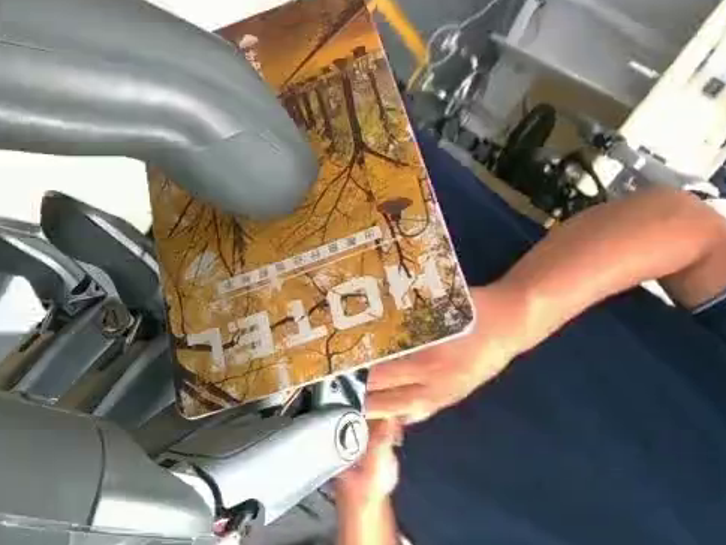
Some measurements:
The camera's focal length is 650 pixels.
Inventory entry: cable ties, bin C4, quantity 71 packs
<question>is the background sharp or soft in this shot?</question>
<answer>The background is soft and a bit blurry.</answer>
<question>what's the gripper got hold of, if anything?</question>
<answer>It's holding a flat orange and yellow printed card with a tree scene on it.</answer>
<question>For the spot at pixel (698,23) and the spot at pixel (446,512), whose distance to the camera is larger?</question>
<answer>The spot at pixel (698,23)</answer>
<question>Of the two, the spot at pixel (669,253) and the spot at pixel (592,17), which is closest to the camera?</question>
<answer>The spot at pixel (669,253)</answer>
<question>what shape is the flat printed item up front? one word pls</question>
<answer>Rectangular</answer>
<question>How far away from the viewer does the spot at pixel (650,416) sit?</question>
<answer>52.6cm</answer>
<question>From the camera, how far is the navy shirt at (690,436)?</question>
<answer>51.6cm</answer>
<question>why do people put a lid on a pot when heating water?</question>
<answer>A lid traps heat and steam, so the water boils faster and uses less energy.</answer>
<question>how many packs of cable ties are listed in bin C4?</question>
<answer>71 packs</answer>
